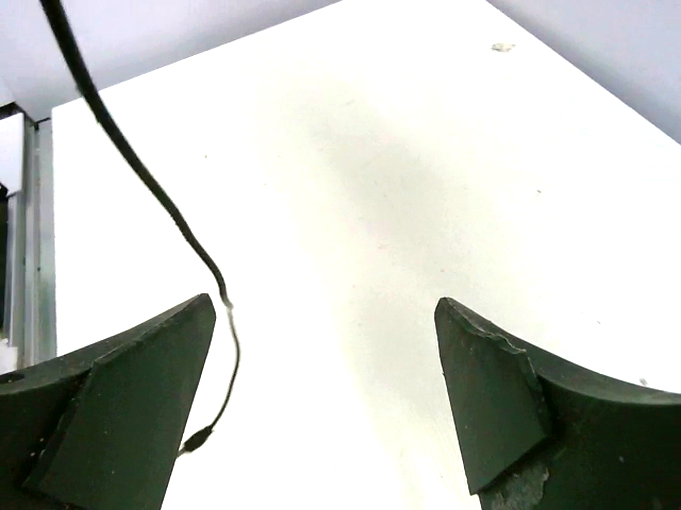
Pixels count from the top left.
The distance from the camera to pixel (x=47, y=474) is three inches.
